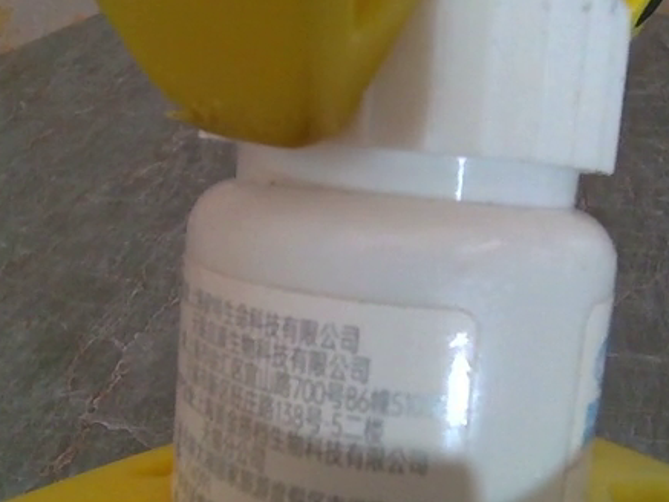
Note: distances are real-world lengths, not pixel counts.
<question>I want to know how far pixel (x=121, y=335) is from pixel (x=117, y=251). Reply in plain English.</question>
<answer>Best guess: 5.5 cm.</answer>
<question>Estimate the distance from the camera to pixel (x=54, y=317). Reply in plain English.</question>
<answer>Around 26.3 cm.</answer>
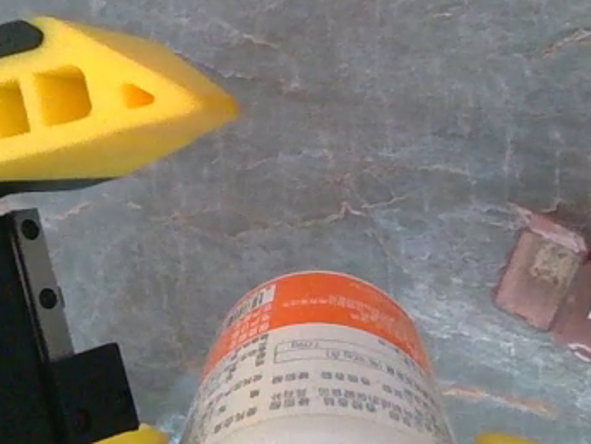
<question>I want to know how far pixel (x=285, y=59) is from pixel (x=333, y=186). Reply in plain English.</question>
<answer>Best guess: 6.8 cm.</answer>
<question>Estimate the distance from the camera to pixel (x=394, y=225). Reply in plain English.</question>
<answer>Around 32.2 cm.</answer>
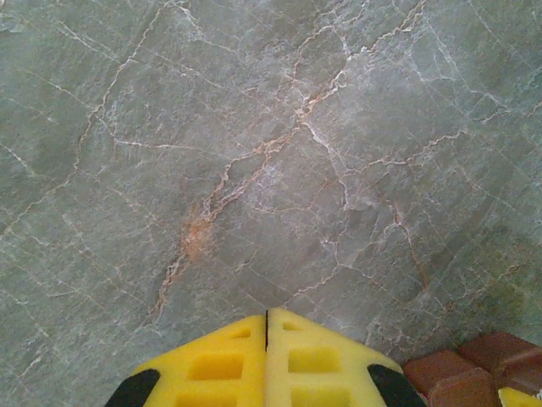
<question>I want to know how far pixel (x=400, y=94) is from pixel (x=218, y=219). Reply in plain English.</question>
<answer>Best guess: 9.3 cm.</answer>
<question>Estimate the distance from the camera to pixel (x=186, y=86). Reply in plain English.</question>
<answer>Around 12.5 cm.</answer>
